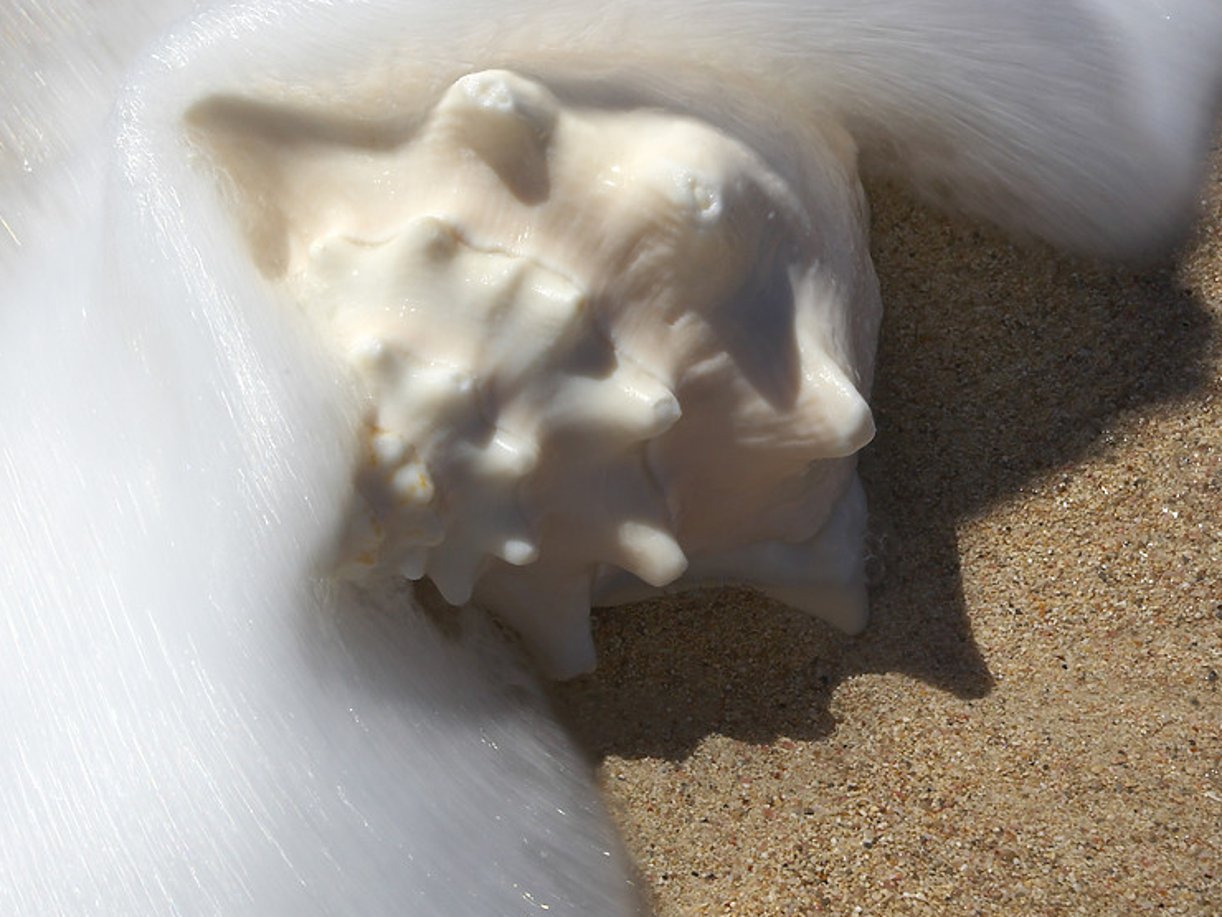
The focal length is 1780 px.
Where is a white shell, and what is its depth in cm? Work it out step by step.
Location: (582, 344)
Endpoints: (195, 129), (861, 503)
Apparent size = √((861 − 195)² + (503 − 129)²) = 764 px
Physical size ≈ 16.0 cm
Distance from the camera = focal length × physical size ÷ apparent size = 1780 × 16.0 ÷ 764 = 37.3 cm
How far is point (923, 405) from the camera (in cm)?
42.0
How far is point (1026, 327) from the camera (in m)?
0.43
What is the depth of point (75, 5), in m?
0.48
